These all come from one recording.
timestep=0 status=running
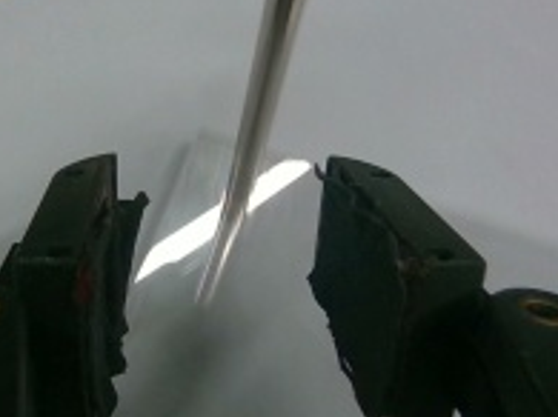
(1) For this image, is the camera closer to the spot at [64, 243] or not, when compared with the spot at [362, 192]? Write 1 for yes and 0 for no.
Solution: 1
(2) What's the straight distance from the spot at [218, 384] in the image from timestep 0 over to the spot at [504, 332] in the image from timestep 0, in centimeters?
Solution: That's roughly 7.1 centimetres.
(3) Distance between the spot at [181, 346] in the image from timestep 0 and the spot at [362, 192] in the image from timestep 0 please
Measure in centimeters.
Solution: ~5.9 centimetres
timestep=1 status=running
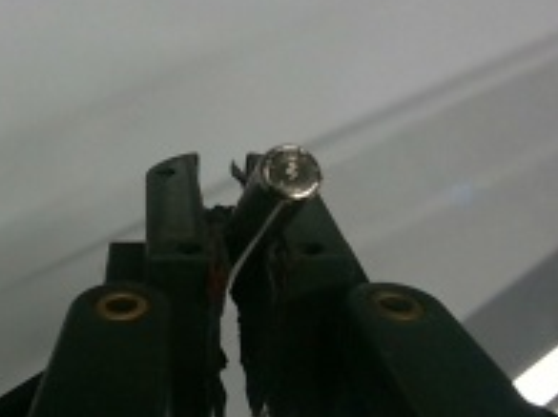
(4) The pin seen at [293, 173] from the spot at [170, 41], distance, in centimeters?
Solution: My estimate is 12.7 centimetres.
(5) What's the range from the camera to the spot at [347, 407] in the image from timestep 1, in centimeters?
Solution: The spot at [347, 407] in the image from timestep 1 sits about 8.1 centimetres away.
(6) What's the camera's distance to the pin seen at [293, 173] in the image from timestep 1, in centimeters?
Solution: Roughly 8.5 centimetres.
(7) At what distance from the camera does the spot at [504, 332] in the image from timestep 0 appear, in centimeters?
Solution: Approximately 7.3 centimetres.
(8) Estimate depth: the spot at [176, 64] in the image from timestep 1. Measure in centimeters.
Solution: The camera is 19.3 centimetres from the spot at [176, 64] in the image from timestep 1.
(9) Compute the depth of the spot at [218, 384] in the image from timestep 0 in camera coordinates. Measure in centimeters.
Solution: About 12.9 centimetres.
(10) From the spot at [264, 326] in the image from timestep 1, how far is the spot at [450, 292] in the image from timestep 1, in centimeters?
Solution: Around 11.5 centimetres.
